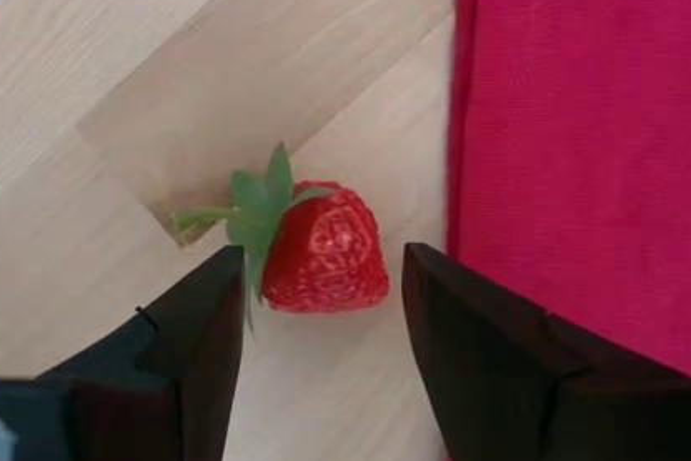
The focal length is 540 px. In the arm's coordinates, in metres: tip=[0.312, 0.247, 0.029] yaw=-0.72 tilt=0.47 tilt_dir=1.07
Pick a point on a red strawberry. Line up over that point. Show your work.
Red strawberry: at (325, 270)
Where the gripper would land: (322, 265)
Error right in the image ≈ 0.001 m
Error up in the image ≈ -0.002 m
Image right, in the arm's axes = (cos(yaw), sin(yaw)) = (cos(-0.72), sin(-0.72)) = (0.752, -0.659)
Image up, in the arm's axes = (-sin(yaw), cos(yaw)) = (0.659, 0.752)
Move = error right × image right + error up × image up = 0.001 × (0.752, -0.659) + (-0.002) × (0.659, 0.752) = (-0.001, -0.002) m
Target = tip + move = (0.312, 0.247) + (-0.001, -0.002) = (0.311, 0.245) m
Distance to move = √((-0.001)² + (-0.002)²) = 0.002 m
Lined up before the move (within 0.02 m)? 0.002 < 0.02, so yes
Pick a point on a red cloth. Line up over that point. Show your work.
Red cloth: at (625, 155)
Where the gripper would land: (322, 265)
Error right in the image ≈ 0.074 m
Error up in the image ≈ 0.025 m
Image right, in the arm's axes = (cos(yaw), sin(yaw)) = (cos(-0.72), sin(-0.72)) = (0.752, -0.659)
Image up, in the arm's axes = (-sin(yaw), cos(yaw)) = (0.659, 0.752)
Move = error right × image right + error up × image up = 0.074 × (0.752, -0.659) + 0.025 × (0.659, 0.752) = (0.072, -0.030) m
Target = tip + move = (0.312, 0.247) + (0.072, -0.030) = (0.384, 0.217) m
Distance to move = √(0.072² + (-0.030)²) = 0.078 m
Lined up before the move (within 0.02 m)? 0.078 ≥ 0.02, so no
